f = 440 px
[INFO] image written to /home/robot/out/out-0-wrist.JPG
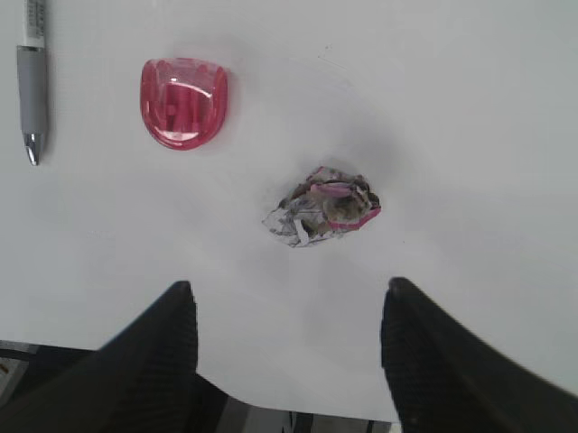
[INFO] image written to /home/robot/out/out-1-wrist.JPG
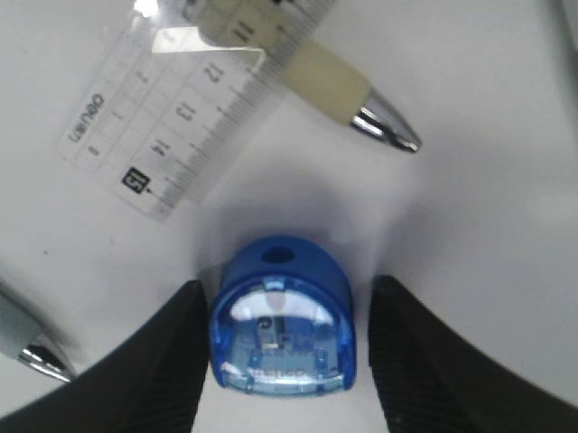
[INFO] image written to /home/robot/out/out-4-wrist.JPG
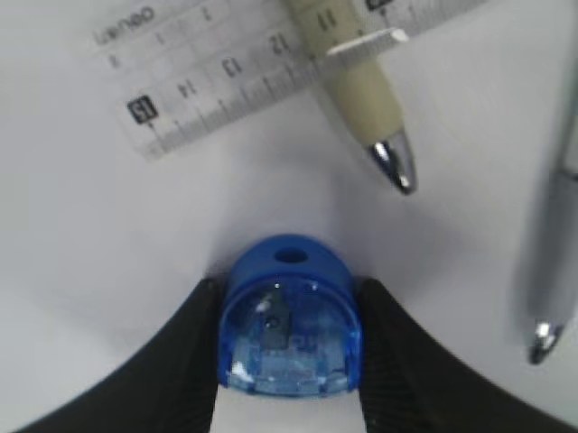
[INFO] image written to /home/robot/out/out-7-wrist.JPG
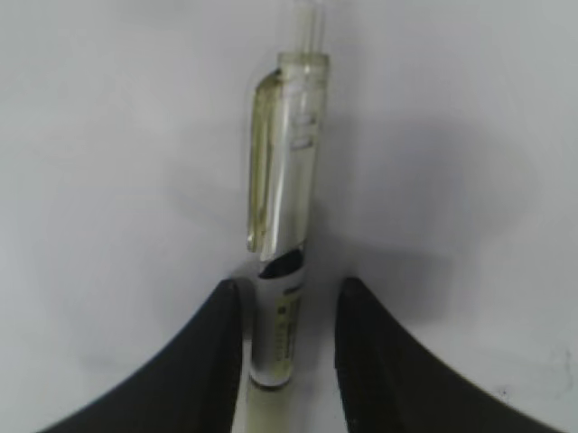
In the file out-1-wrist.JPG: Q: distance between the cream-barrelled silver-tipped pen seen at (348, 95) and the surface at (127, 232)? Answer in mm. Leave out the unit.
69
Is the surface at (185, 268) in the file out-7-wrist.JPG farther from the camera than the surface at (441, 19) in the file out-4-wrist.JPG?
Yes.
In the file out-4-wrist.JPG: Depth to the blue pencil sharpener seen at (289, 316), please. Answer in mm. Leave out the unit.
102
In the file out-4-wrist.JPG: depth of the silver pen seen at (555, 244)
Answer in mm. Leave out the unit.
108
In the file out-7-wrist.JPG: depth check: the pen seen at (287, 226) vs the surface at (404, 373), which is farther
pen seen at (287, 226)
